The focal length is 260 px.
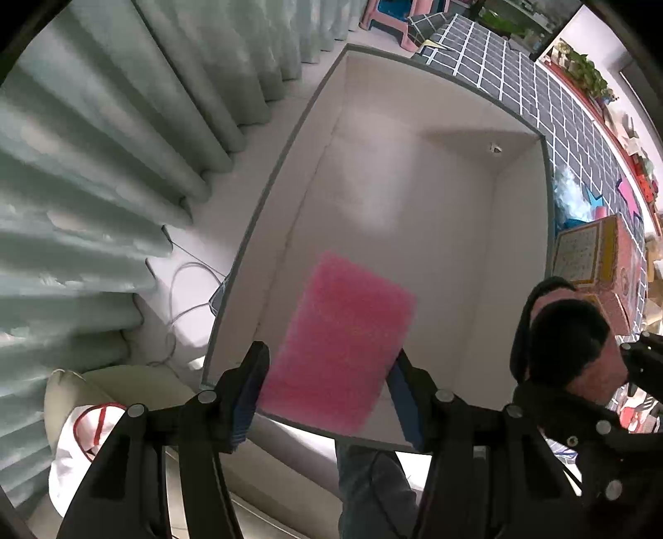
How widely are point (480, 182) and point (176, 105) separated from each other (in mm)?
653

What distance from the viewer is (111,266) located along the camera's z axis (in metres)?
0.53

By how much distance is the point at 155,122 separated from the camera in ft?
1.42

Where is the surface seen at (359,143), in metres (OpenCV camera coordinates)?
(0.035, -0.145, 0.236)

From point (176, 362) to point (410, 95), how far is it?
3.132 feet

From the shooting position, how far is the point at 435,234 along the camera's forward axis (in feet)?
0.75

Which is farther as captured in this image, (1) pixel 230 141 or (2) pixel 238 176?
(2) pixel 238 176

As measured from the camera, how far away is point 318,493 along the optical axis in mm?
567

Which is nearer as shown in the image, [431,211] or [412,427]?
[412,427]

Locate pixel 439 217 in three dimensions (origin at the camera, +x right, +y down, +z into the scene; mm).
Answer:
(114, -65, 230)

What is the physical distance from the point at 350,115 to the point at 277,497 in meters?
0.78

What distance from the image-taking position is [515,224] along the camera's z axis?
0.19 m

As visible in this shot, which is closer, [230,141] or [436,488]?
[436,488]

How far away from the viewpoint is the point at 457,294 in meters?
0.22

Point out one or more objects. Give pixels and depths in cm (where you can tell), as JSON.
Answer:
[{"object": "flat pink sponge", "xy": [339, 344], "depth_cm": 9.4}, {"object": "white cable", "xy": [172, 298]}, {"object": "white open box", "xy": [414, 198], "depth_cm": 23.1}]

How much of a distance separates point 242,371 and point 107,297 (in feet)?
2.65

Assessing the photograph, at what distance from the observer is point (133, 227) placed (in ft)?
1.81

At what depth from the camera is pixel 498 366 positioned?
0.525 feet
